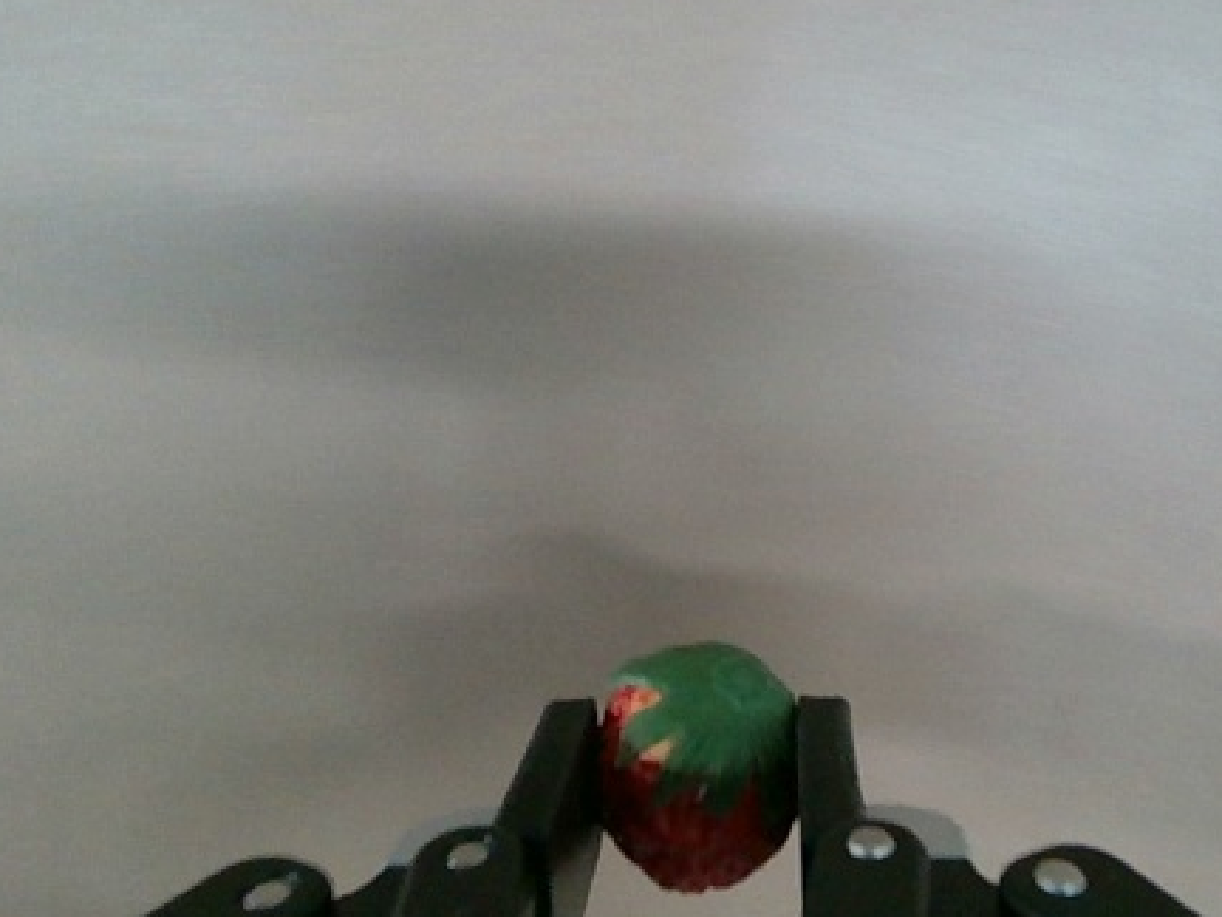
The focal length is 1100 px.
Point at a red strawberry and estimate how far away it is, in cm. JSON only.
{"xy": [694, 737], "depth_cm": 14.2}
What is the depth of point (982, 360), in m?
0.210
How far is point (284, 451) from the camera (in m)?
0.222
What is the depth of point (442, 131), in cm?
21.3
